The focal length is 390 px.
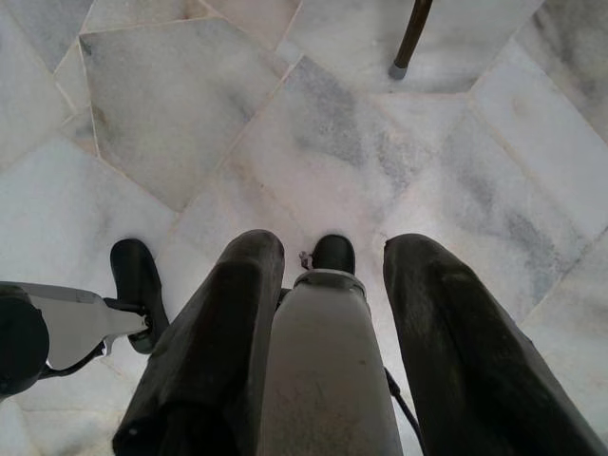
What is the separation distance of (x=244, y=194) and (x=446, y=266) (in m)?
0.58

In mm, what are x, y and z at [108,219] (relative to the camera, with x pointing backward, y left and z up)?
(-649, 327, 3)

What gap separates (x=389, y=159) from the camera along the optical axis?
2.032ft

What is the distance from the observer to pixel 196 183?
2.096 ft

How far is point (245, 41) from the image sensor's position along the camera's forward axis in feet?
2.05

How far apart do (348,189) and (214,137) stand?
9.35 inches

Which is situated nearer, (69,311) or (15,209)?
(69,311)

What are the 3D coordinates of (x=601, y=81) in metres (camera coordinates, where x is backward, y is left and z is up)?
(-0.597, -0.472, 0.220)

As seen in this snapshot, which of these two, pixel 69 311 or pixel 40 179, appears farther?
pixel 40 179

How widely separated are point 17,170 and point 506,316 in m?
0.80

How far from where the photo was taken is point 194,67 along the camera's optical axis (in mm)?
633

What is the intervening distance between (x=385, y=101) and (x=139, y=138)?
1.350ft

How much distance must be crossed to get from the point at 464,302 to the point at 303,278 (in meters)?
0.31

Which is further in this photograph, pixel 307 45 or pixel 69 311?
pixel 307 45

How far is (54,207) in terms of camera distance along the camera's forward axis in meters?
0.66

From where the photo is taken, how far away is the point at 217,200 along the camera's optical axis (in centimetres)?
63.8

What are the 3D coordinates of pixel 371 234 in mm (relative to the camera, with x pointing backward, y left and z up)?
(-625, -115, -20)

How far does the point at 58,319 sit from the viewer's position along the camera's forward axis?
0.37 m

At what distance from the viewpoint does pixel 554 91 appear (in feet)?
1.97

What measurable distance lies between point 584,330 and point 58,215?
2.945 feet

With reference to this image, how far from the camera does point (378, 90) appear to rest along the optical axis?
61.6 cm
